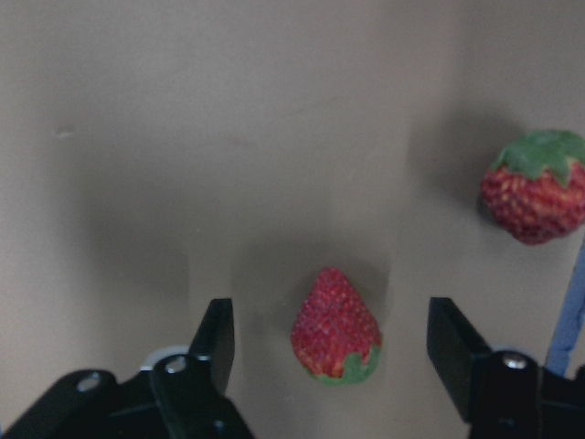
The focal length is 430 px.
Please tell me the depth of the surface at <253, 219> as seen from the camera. 6.0 inches.
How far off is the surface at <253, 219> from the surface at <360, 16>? 2.9 inches.
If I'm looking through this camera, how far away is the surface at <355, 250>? 6.2 inches.
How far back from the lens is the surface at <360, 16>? 5.1 inches.
